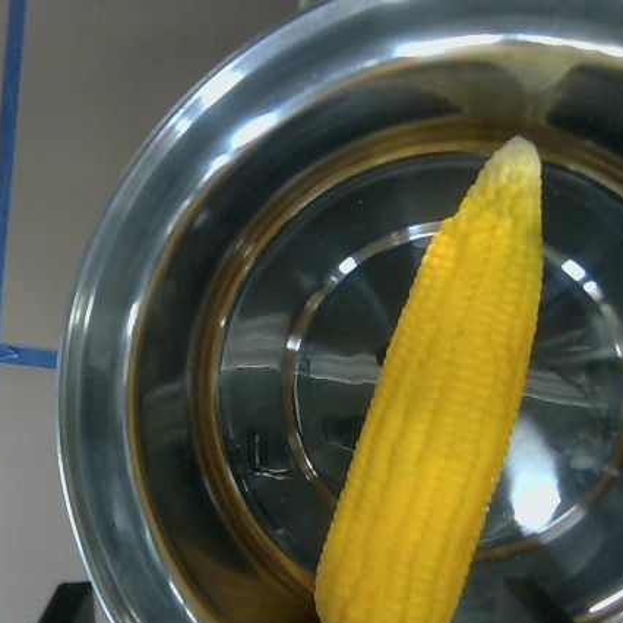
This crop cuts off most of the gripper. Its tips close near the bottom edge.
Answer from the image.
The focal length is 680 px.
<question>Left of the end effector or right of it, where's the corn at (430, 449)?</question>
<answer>right</answer>
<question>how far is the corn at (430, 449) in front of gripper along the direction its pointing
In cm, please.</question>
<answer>5.5 centimeters</answer>
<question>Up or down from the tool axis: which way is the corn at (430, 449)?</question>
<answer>up</answer>
